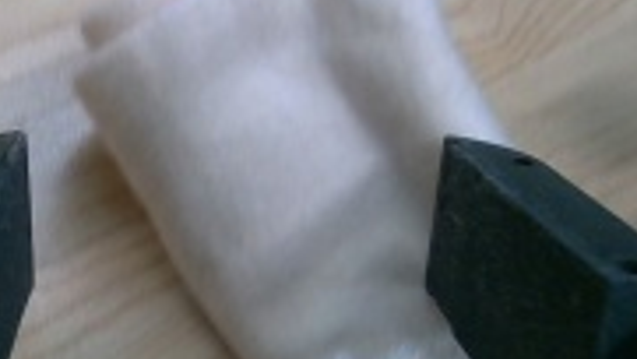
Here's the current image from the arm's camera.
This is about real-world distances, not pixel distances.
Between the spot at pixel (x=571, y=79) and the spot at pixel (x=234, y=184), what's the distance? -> My estimate is 101 mm.
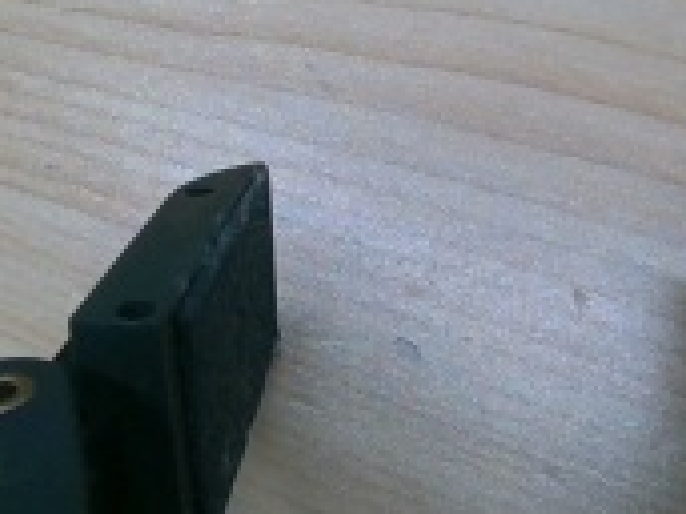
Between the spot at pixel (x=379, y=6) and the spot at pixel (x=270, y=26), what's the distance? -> My estimate is 17 mm.
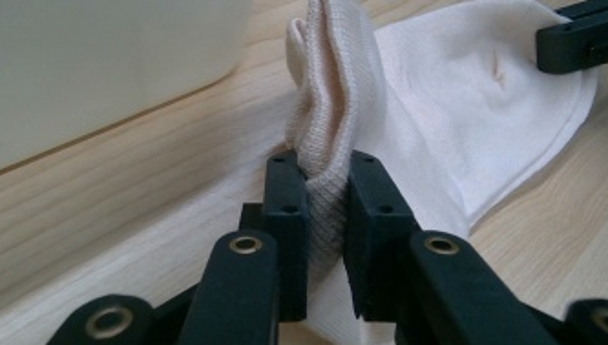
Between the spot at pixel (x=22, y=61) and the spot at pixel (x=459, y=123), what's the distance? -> My estimate is 158 mm.
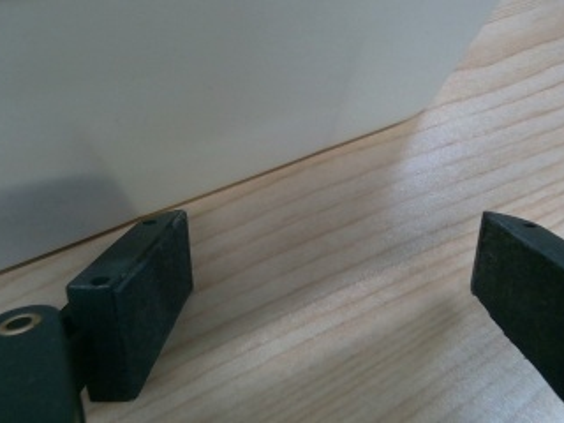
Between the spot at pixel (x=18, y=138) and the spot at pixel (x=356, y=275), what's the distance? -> My estimate is 84 mm.
